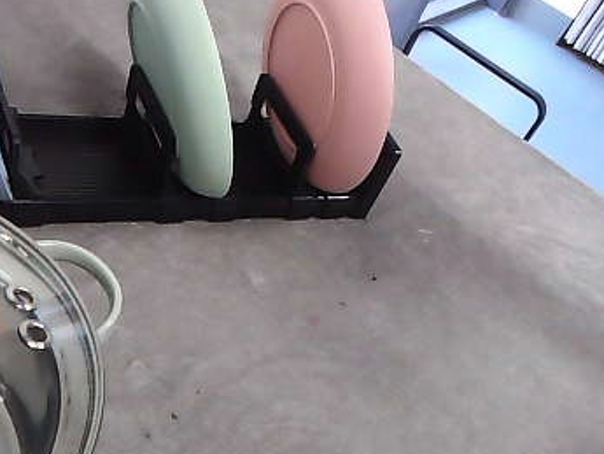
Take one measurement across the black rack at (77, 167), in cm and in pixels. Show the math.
Real size ≈ 11.6 cm
Edges: (134, 219), (147, 80)
Apparent size = √((147 - 134)² + (219 - 80)²) = 140 px
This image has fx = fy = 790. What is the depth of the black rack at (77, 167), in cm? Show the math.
Depth = focal length × real size / apparent size = 790 × 11.6 / 140 = 65.5 cm
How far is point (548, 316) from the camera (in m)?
0.744
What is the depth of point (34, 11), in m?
0.837
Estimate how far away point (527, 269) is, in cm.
78.7
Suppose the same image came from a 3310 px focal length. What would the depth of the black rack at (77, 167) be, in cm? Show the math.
Depth = focal length × real size / apparent size = 3310 × 11.6 / 140 = 274.3 cm
